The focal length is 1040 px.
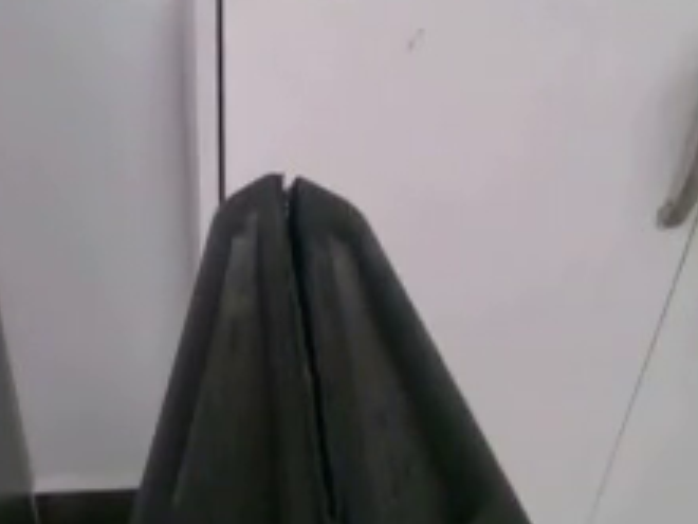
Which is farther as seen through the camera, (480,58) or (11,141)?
(11,141)

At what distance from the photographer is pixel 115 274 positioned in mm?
814

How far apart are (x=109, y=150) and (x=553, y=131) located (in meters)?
0.37

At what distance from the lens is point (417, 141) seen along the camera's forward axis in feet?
1.49

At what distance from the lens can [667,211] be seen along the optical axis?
0.49 metres

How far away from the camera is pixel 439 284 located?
0.52 m

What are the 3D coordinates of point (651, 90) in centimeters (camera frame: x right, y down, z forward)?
(12.4, -7.2, 45.3)

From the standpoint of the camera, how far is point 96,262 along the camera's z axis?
0.80 metres

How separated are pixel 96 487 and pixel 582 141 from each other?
0.71 metres

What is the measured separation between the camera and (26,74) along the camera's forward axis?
66.3 cm

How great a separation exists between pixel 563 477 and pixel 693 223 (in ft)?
0.71

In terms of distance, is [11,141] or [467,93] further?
[11,141]

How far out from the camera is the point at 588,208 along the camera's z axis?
49.5cm

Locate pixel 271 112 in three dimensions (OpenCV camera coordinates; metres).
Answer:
(-0.034, -0.062, 0.433)

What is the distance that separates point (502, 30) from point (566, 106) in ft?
0.17

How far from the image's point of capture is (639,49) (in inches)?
17.20

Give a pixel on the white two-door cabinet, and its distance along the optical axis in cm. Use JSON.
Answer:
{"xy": [464, 246], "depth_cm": 50.3}
